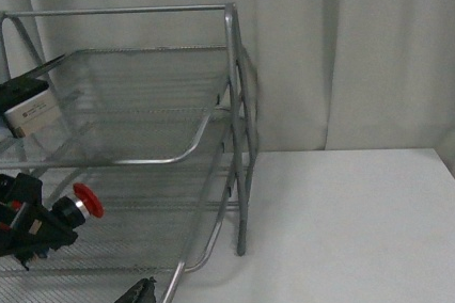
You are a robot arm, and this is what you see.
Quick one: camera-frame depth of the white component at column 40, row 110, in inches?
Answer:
~12.7 inches
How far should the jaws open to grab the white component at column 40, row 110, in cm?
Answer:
~2.2 centimeters
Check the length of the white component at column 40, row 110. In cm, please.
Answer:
~4.1 centimeters
